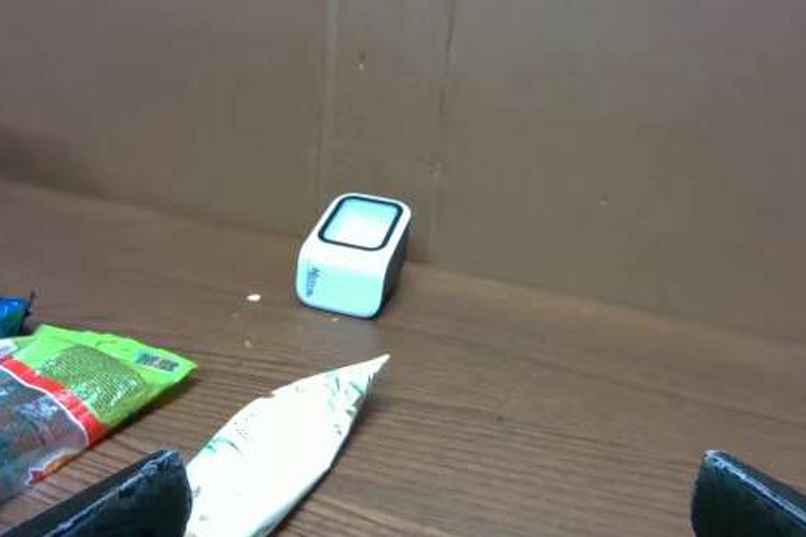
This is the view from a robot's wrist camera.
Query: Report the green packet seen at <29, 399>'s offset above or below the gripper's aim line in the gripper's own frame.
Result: The gripper should go 0.123 meters down.
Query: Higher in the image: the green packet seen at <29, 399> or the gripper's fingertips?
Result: In the image, the green packet seen at <29, 399> appears higher than the gripper's fingertips.
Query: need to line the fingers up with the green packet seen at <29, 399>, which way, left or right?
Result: I'm going with left.
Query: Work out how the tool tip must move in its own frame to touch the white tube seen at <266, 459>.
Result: Move 0.098 meters left, 0.139 meters down and 0.154 meters forward.
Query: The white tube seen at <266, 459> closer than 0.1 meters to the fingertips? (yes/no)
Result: No.
